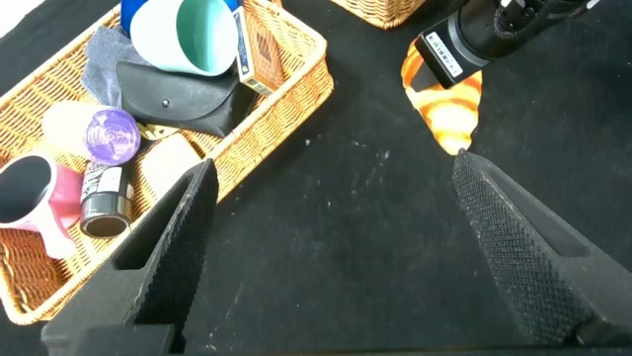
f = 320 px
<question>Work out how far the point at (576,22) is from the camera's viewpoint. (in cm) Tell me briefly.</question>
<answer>Measured from the camera, the point at (576,22) is 35.2 cm away.</answer>
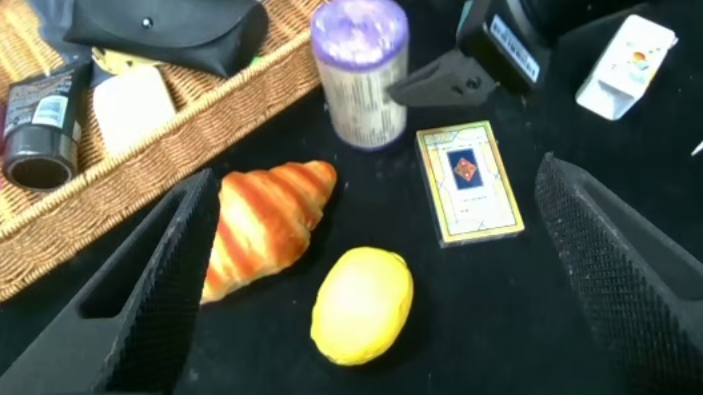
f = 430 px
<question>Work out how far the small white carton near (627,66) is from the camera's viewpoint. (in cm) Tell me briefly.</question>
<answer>Measured from the camera, the small white carton near (627,66) is 35.4 cm away.</answer>
